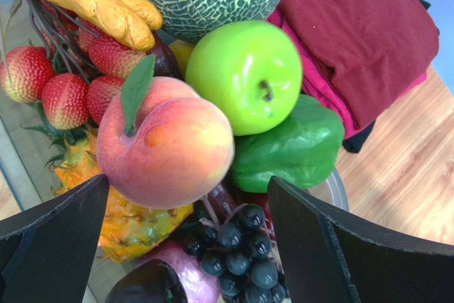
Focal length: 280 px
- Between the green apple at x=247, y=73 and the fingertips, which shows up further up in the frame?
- In the frame, the green apple at x=247, y=73 appears further up.
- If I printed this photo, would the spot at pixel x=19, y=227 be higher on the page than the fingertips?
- No.
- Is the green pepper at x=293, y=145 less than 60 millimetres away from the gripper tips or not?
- No
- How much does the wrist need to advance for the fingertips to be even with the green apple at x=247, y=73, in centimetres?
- In the pointing direction, the distance still to close between the jaws and the green apple at x=247, y=73 is 6.2 centimetres.
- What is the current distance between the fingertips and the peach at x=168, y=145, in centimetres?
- The peach at x=168, y=145 lies roughly 3.2 centimetres from the fingertips.
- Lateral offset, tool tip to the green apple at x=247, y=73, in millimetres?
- The off-center distance of the green apple at x=247, y=73 from the gripper centerline is 35 millimetres right.
